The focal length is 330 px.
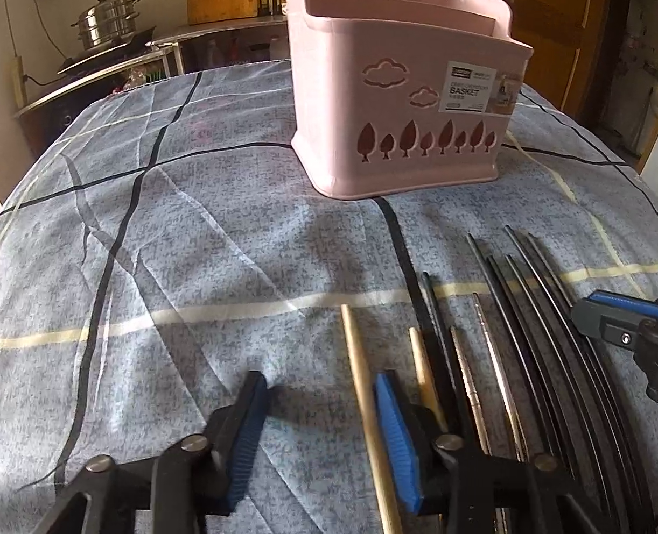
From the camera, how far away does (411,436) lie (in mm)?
76

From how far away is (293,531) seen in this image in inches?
3.31

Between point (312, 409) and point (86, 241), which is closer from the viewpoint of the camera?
point (312, 409)

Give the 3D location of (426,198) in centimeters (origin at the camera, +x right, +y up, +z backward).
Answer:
(6.1, 4.4, -19.8)

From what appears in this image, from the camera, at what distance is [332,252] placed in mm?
165

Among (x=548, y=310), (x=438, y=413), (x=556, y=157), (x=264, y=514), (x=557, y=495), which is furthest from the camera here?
(x=556, y=157)

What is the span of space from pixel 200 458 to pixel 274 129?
10.00 inches

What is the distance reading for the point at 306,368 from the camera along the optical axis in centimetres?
12.5

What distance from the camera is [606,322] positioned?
4.48 inches

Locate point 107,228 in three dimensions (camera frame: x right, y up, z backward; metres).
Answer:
(-0.145, 0.028, -0.183)

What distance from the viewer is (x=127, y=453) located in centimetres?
9.7

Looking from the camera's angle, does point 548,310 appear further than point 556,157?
No

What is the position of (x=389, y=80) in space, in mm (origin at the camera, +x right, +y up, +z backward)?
(32, 100, -155)

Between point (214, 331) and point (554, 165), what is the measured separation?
1.028 ft

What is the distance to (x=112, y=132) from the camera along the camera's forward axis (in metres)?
0.30

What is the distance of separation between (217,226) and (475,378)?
0.15m

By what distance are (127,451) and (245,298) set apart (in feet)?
0.28

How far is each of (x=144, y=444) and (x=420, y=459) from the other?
10.2 cm

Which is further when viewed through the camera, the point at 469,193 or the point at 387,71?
the point at 469,193

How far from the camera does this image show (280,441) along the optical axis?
10.6cm

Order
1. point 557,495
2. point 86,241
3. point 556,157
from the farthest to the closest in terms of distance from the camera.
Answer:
point 556,157 → point 86,241 → point 557,495

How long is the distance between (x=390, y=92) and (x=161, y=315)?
0.533 feet

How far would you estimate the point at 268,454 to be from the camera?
0.10 metres
